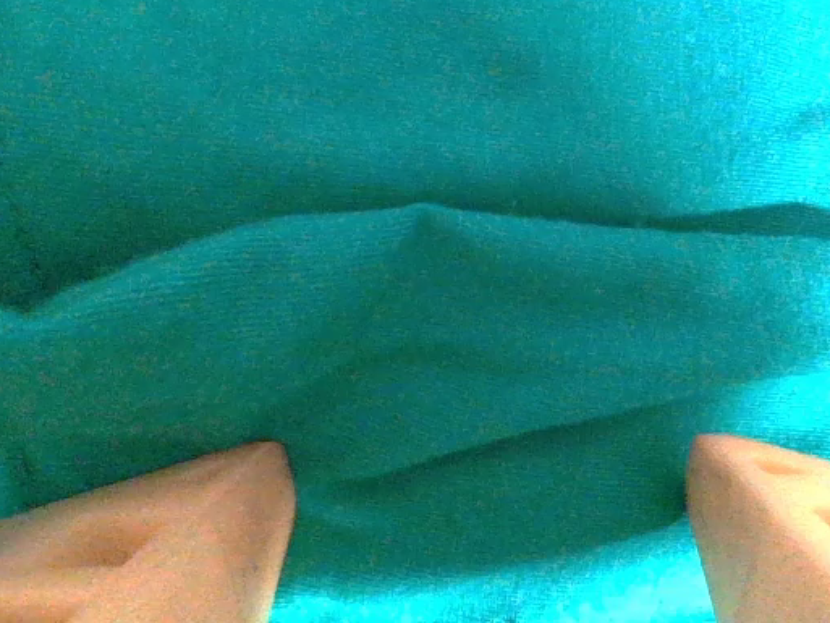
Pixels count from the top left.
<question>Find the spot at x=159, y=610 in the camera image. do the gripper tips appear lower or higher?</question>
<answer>Higher.</answer>
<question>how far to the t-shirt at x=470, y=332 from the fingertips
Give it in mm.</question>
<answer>About 22 mm.</answer>
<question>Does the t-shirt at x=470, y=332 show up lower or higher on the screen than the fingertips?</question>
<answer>Higher.</answer>
